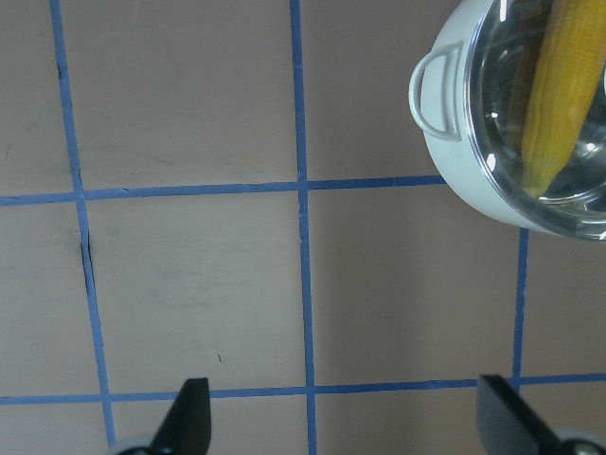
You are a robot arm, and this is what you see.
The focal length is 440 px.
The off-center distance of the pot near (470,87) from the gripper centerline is 0.109 m to the right.
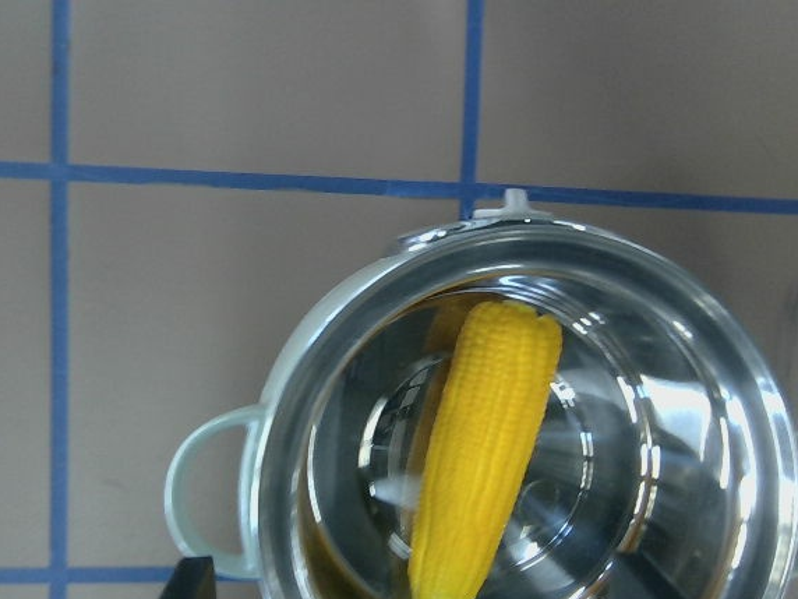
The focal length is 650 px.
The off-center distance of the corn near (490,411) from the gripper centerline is 0.051 m to the right.
